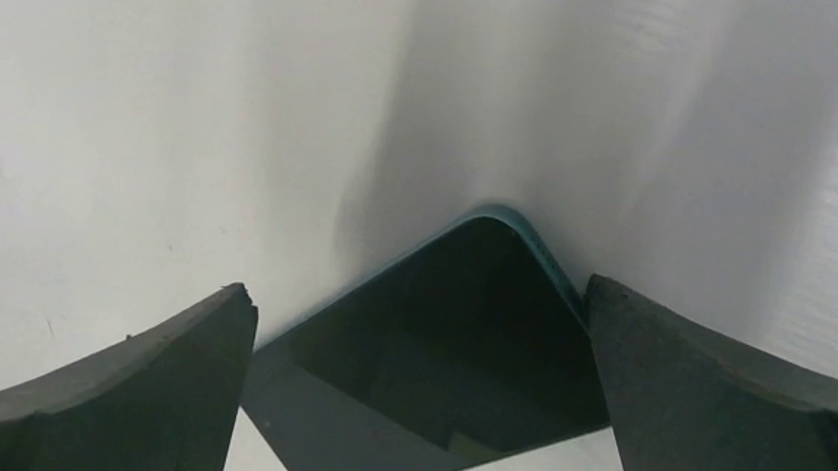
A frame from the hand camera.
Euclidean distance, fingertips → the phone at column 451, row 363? About 3.4 cm.
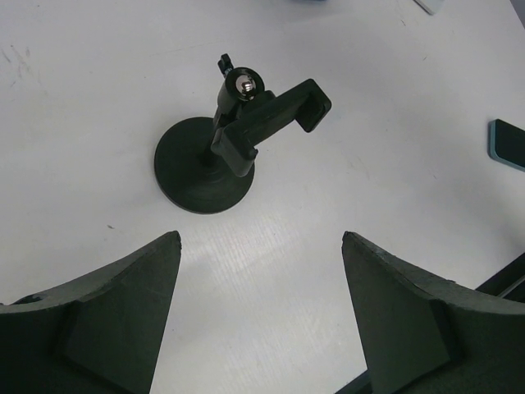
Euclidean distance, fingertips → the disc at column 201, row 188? About 21.4 cm.
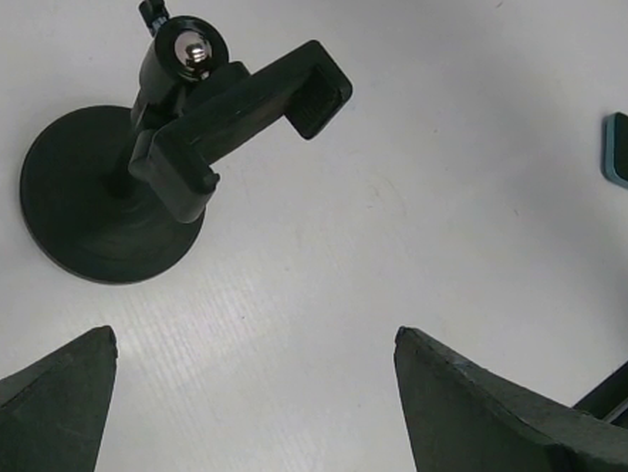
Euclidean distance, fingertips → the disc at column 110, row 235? About 20.6 cm.
